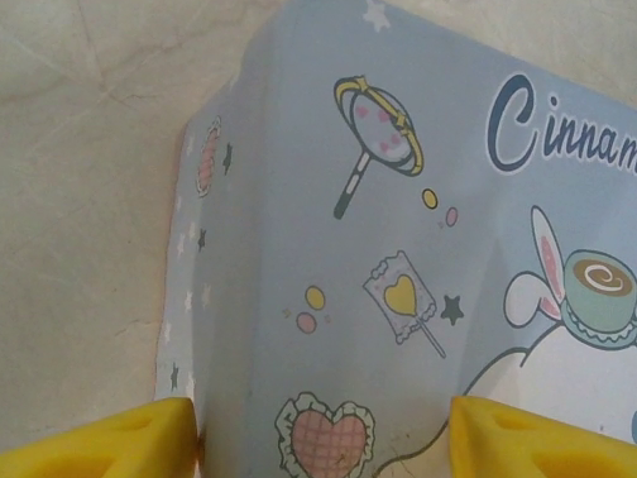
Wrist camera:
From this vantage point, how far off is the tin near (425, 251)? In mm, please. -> approximately 92 millimetres
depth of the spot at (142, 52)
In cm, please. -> approximately 14.2 centimetres
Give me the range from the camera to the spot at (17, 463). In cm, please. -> approximately 6.7 centimetres
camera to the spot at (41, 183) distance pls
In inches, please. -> approximately 5.0 inches
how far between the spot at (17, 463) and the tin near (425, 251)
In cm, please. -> approximately 7.2 centimetres
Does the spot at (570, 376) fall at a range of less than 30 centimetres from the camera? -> yes
